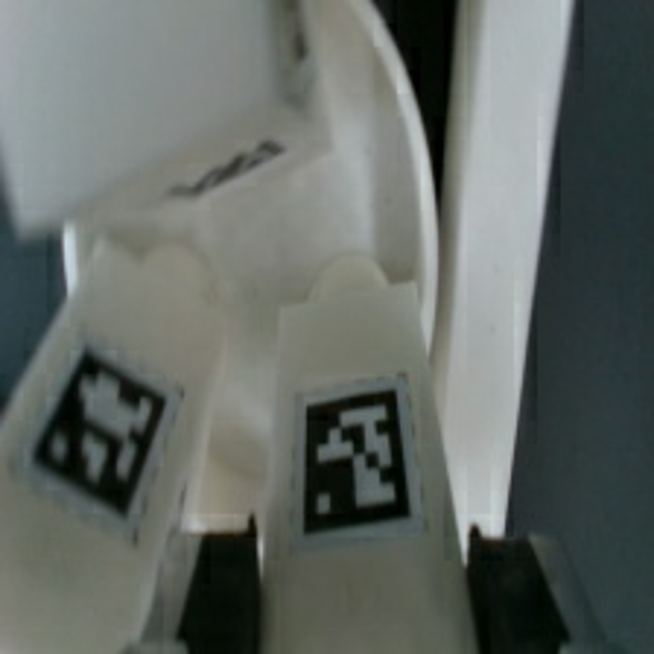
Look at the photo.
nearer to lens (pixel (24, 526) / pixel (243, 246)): pixel (24, 526)
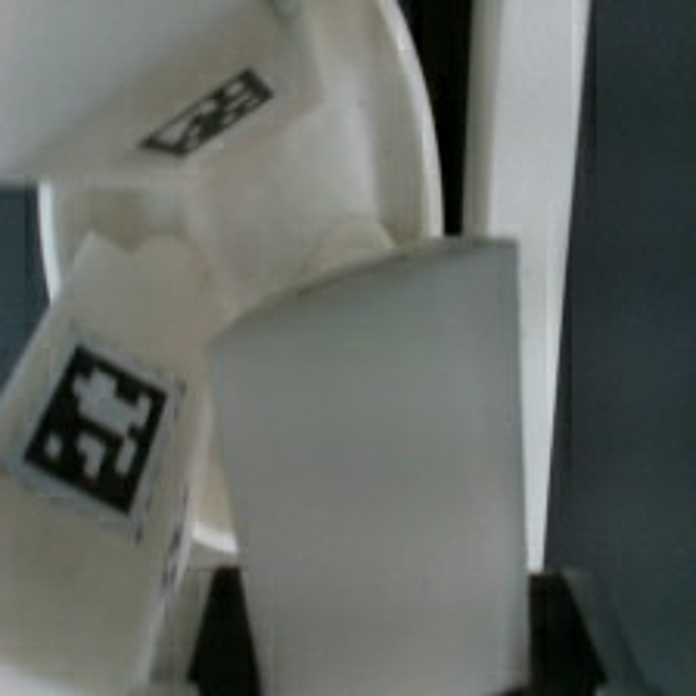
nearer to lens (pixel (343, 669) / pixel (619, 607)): pixel (343, 669)
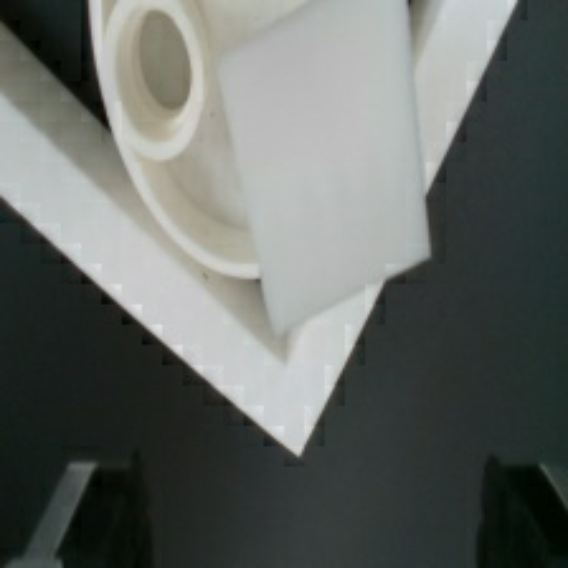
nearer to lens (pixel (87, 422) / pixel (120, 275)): pixel (120, 275)
